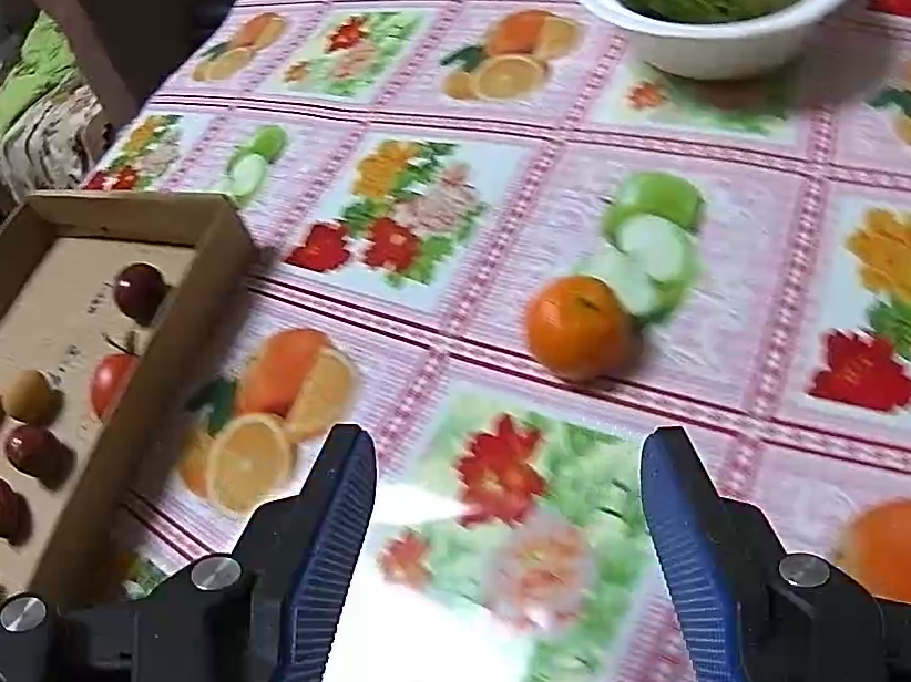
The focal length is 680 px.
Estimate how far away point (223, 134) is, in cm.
42.1
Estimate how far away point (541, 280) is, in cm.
27.5
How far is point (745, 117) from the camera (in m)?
0.300
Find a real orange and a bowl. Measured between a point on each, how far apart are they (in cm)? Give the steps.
Real orange: pixel (581, 331), depth ≈ 22.4 cm
Bowl: pixel (753, 45), depth ≈ 27.8 cm
Offset across the image ≈ 14.7 cm
Depth offset = 27.8 - 22.4 = 5.4 cm
Distance = √(offset across the image² + depth offset²) = √(14.7² + 5.4²) = 15.7 cm
